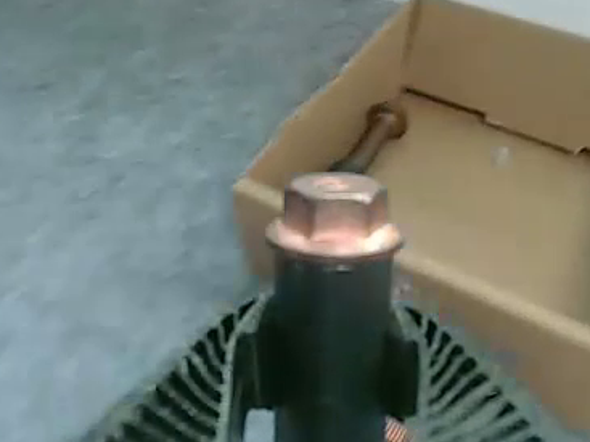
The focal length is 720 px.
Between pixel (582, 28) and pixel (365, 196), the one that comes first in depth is pixel (365, 196).
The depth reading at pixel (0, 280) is three hundred twenty-one millimetres.
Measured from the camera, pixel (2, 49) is four hundred thirty-one millimetres away.
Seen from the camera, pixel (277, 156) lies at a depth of two hundred ninety-eight millimetres.
